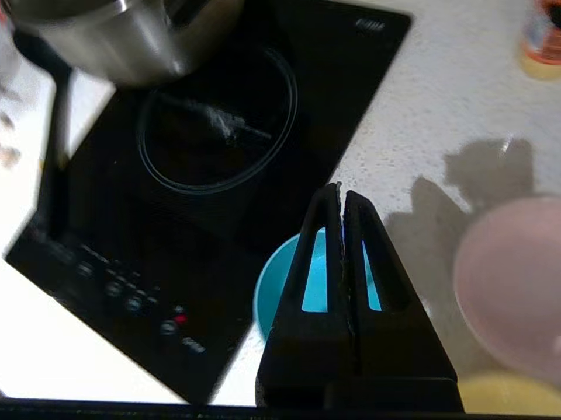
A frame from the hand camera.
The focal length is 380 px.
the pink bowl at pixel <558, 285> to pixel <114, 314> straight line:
38 cm
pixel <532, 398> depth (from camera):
26 cm
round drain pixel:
not found
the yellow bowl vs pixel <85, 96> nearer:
the yellow bowl
